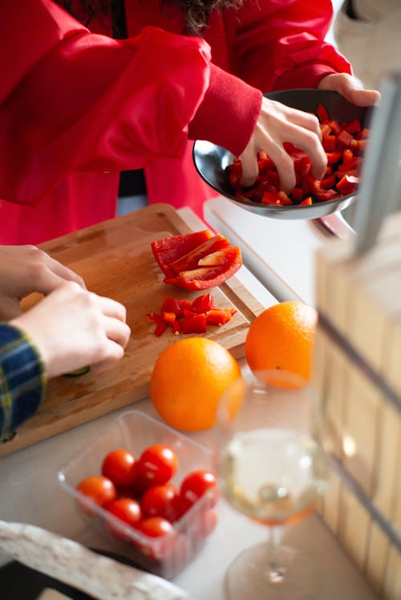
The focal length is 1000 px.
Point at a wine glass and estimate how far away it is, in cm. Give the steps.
Pixel: (271, 479)
Edges: (266, 372), (274, 599)
Apparent size = sqrt((274 - 266)^2 + (599 - 372)^2) = 227 px
True size ≈ 17.2 cm
Distance = focal length * true size / apparent size = 1000 * 17.2 / 227 = 75.8 cm
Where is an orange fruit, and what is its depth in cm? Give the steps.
Pixel: (192, 382)
Edges: (170, 425), (212, 340)
Apparent size = sqrt((212 - 170)^2 + (425 - 340)^2) = 95 px
True size ≈ 8.3 cm
Distance = focal length * true size / apparent size = 1000 * 8.3 / 95 = 87.4 cm
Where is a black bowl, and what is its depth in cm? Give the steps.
Pixel: (224, 159)
Edges: (217, 192), (365, 107)
Apparent size = sqrt((365 - 217)^2 + (192 - 107)^2) = 171 px
True size ≈ 18.8 cm
Distance = focal length * true size / apparent size = 1000 * 18.8 / 171 = 109.9 cm
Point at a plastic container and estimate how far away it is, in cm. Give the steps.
Pixel: (136, 541)
Edges: (112, 421), (178, 570)
Apparent size = sqrt((178 - 112)^2 + (570 - 421)^2) = 163 px
True size ≈ 13.1 cm
Distance = focal length * true size / apparent size = 1000 * 13.1 / 163 = 80.4 cm
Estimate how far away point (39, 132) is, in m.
1.052
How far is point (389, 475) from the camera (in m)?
0.693
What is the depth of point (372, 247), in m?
0.670
